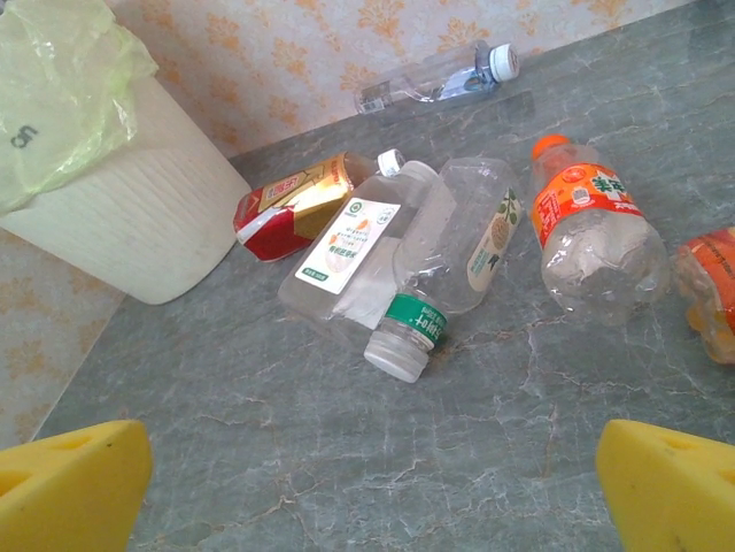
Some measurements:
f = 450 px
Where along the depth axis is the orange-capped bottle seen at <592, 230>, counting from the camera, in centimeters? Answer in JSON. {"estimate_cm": 24.0}
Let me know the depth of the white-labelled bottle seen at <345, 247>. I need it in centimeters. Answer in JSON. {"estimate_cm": 35.9}
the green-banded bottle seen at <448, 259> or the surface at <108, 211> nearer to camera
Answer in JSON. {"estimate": "green-banded bottle seen at <448, 259>"}
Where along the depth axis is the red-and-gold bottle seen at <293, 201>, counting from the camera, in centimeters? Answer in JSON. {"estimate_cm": 42.8}
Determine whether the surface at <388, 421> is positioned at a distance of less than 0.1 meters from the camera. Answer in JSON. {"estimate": false}
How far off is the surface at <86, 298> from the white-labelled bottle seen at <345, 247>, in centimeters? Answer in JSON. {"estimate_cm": 55.4}
